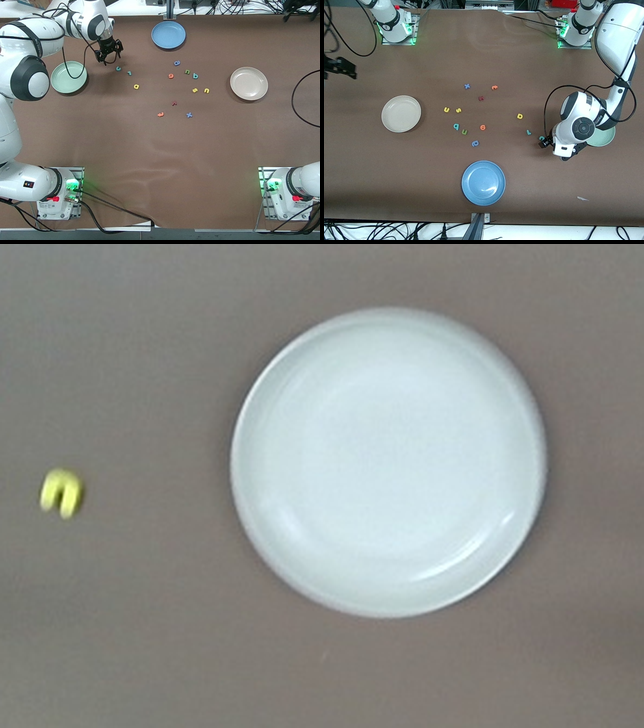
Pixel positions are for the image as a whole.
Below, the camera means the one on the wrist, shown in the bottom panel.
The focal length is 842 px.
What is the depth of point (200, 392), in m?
0.55
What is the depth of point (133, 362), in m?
0.55
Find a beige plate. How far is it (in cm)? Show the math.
Location: (387, 462)
Endpoints: (230, 463), (547, 463)
Apparent size = 547 − 230 = 317 px
Actual size ≈ 20.4 cm
Distance = focal length × actual size ÷ apparent size = 842 × 20.4 ÷ 317 = 54.2 cm
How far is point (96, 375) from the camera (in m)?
0.55
